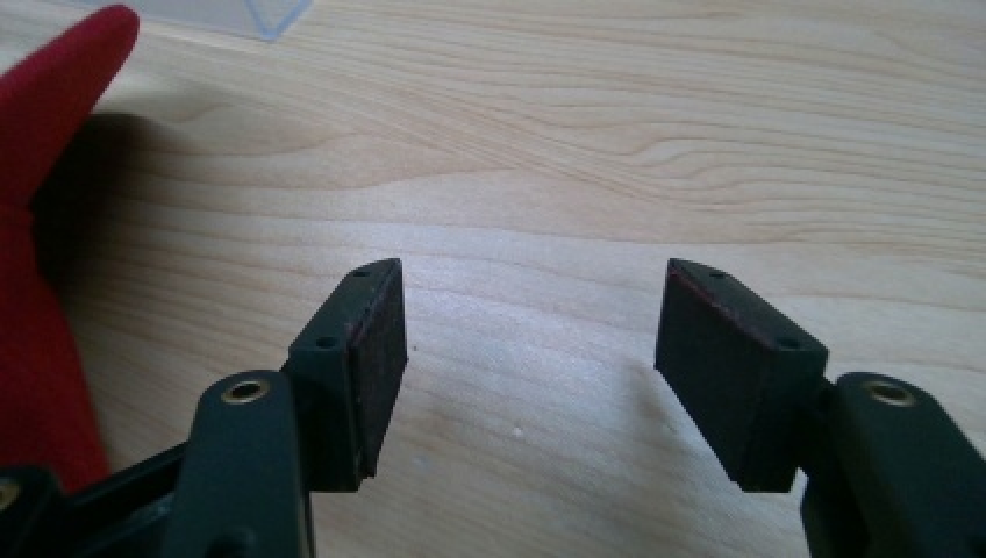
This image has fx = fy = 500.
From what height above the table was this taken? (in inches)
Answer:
4.5
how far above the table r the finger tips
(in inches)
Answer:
0.7
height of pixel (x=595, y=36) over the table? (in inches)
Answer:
0.0
